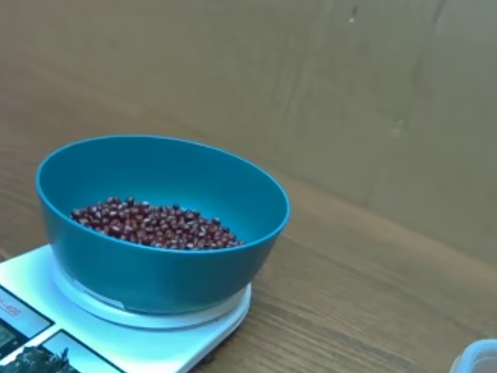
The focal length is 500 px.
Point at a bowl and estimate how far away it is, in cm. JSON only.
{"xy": [163, 169], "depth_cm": 41.2}
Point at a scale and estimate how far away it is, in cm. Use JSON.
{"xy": [18, 306], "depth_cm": 31.3}
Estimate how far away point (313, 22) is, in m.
0.63
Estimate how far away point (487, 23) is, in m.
0.55
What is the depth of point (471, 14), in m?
0.56
